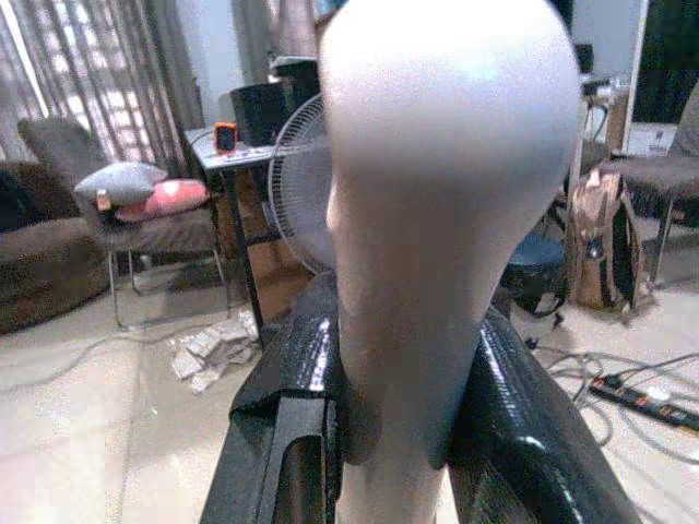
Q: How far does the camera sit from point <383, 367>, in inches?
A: 2.4
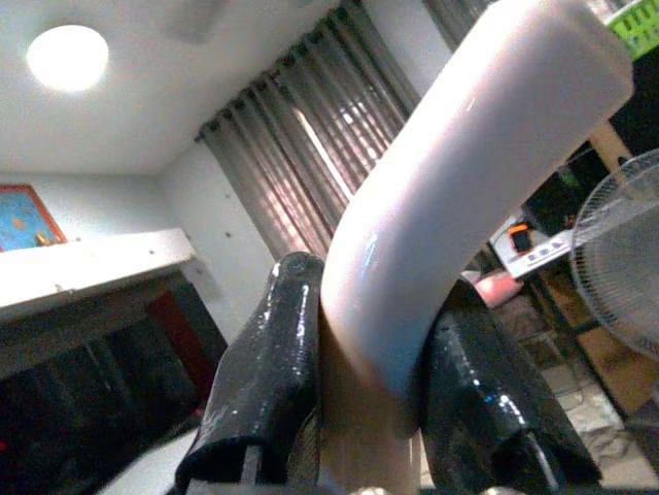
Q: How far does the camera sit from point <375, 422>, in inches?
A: 2.8
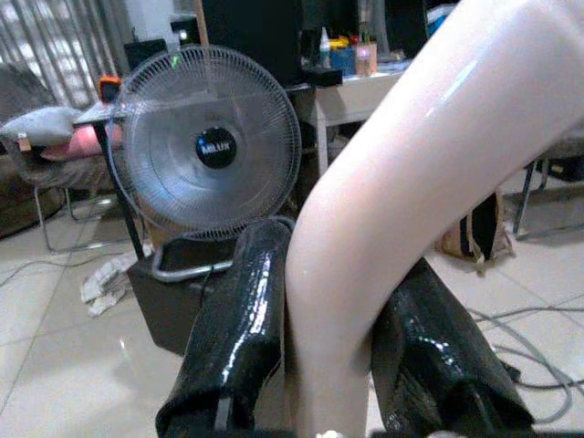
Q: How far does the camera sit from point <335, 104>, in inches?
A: 45.9
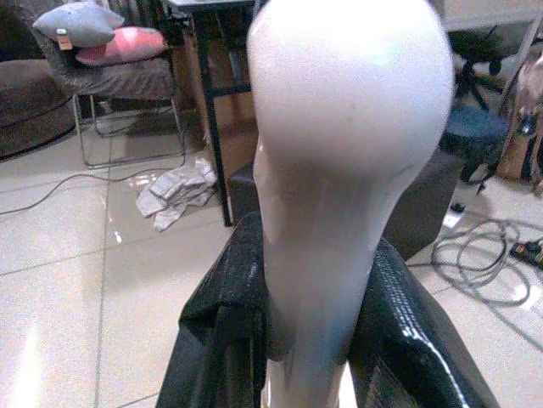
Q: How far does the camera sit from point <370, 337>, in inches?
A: 2.4
